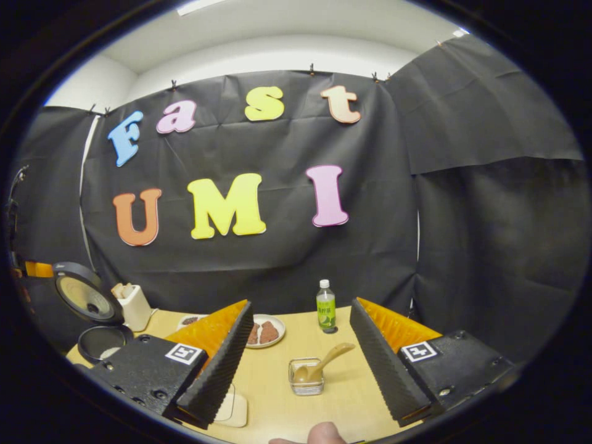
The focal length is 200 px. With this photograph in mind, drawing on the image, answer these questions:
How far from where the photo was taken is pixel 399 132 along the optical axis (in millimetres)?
875

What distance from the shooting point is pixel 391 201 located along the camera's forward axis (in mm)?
889

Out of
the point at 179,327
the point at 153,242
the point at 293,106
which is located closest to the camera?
the point at 179,327

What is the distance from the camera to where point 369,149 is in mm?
896

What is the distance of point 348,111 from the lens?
892mm

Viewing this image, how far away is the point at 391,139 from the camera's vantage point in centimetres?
88.0

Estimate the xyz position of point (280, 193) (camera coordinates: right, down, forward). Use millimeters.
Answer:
(-68, -144, 883)

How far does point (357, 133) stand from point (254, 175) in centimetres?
57.4

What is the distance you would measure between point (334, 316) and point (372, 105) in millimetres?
1201

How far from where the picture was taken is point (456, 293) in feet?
2.05

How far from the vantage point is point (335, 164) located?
2.925ft

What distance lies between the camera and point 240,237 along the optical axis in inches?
33.95

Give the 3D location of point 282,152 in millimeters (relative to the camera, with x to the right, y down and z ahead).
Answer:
(-66, -371, 878)

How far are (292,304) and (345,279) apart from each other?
0.971 feet

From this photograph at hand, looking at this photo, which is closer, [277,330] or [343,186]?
[277,330]

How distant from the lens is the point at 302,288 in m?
0.89

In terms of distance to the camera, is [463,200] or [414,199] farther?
[414,199]

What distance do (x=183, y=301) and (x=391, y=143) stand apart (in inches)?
56.05

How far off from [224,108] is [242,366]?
4.022ft

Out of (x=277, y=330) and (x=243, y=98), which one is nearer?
(x=277, y=330)

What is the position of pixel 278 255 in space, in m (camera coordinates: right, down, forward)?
(-0.079, 0.171, 0.873)

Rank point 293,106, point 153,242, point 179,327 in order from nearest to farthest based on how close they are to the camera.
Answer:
point 179,327 → point 153,242 → point 293,106

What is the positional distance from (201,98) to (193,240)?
85.5 cm
